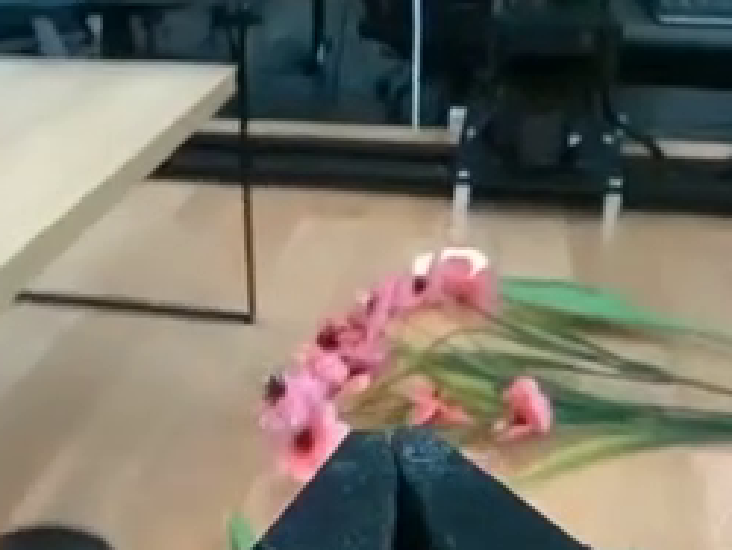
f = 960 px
Relative to pixel (310, 154), pixel (709, 27) is further back by 191 mm.
The estimated depth of pixel (145, 336) from the camera is 526 mm.
In the depth comparison of pixel (386, 175) and pixel (524, 348), the closer one is pixel (524, 348).
The distance between the lens and pixel (683, 233) is 672 mm.
Pixel (557, 430) sits 448 mm from the camera.
